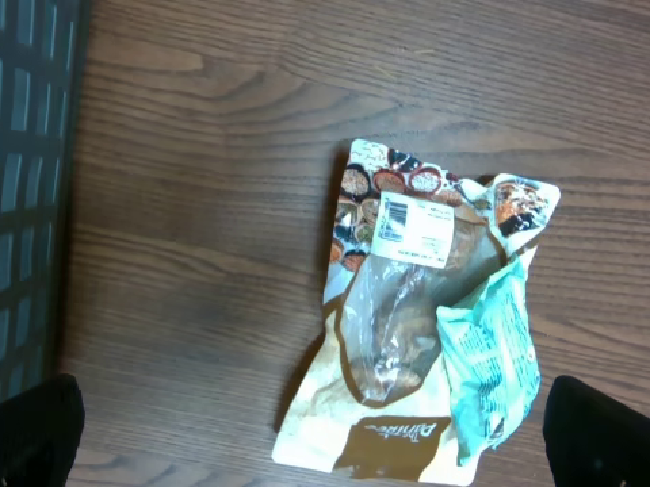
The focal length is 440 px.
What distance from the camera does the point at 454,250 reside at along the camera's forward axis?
0.950 ft

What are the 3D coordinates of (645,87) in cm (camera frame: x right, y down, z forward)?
(21.9, -10.7, 30.8)

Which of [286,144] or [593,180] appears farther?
[593,180]

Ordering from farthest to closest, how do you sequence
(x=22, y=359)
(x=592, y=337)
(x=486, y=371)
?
(x=592, y=337), (x=486, y=371), (x=22, y=359)

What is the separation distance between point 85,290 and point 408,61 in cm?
26.7

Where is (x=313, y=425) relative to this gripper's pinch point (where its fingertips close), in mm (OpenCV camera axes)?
(-4, 93, 210)

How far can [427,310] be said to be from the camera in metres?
0.287

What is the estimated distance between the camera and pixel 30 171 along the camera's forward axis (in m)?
0.219

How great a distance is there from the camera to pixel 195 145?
287 millimetres

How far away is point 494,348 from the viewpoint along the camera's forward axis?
278mm

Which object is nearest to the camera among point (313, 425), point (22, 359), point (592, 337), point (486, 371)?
point (22, 359)

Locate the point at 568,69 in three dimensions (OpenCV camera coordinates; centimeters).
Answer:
(16.4, -11.8, 30.2)

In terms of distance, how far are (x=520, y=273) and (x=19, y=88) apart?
0.304 meters

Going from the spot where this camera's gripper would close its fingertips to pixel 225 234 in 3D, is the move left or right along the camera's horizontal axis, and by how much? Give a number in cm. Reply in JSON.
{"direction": "left", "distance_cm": 6.3}

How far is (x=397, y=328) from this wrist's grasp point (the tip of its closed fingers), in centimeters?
20.0

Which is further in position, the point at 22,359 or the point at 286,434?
the point at 286,434

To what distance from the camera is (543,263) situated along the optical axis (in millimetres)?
319

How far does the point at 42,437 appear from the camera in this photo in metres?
0.079

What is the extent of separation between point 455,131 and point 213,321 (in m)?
0.211

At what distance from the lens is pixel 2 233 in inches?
7.71

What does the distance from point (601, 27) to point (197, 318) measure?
0.338 m

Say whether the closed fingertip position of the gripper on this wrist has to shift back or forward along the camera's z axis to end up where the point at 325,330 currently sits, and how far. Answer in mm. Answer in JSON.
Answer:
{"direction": "forward", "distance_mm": 195}

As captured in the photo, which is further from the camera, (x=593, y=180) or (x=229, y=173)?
(x=593, y=180)

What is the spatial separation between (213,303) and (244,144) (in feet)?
0.364

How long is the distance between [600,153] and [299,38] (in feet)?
0.725

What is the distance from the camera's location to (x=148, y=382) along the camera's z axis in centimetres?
30.7

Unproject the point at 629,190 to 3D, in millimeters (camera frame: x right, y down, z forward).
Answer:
(214, -38, 316)
